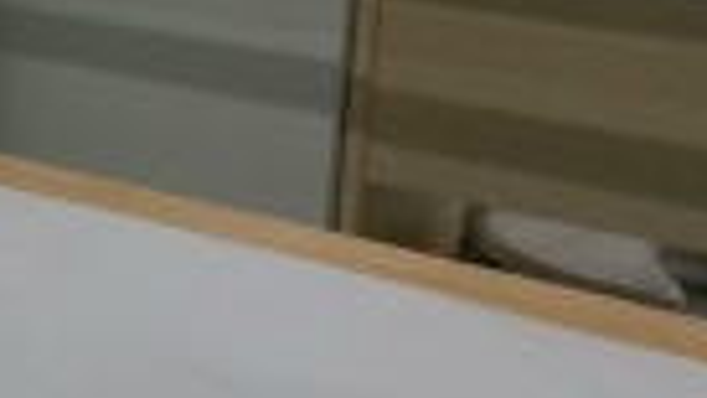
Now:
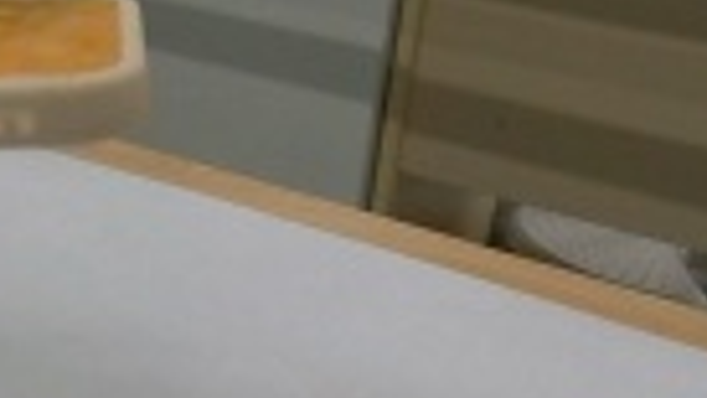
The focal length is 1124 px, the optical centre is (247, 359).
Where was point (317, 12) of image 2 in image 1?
[273, 28]
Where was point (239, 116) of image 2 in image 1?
[203, 135]
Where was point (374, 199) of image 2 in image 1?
[340, 216]
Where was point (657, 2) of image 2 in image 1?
[607, 0]
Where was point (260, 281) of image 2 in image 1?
[194, 303]
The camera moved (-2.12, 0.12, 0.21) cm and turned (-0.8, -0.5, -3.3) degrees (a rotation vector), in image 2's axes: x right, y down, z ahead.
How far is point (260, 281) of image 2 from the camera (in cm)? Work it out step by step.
Same point in image 1: (194, 303)
Lens distortion: small
With the camera's turn undone = (194, 303) rotated by (0.8, 0.5, 3.3) degrees = (208, 285)
Disparity in x = 208 - 260 = -52 px
Pixels from centre = 208 - 247 = -39 px
Depth = (focal length * move right - pixels from centre * move ahead) / disparity = (1124 * (-2.12) - (-39) * 0.21) / (-52) = (-2382.88 - (-8.19)) / (-52) = -2374.69 / (-52) = 45.7 cm
